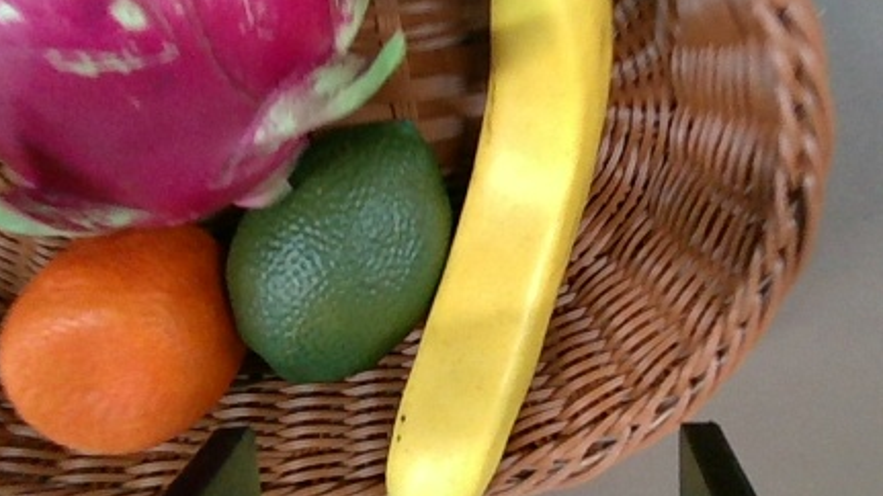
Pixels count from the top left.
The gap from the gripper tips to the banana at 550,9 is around 112 mm.
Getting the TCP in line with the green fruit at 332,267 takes 43 mm left and 20 mm up.
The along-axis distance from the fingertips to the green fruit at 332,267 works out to 71 mm.
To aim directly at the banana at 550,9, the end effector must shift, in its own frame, up.
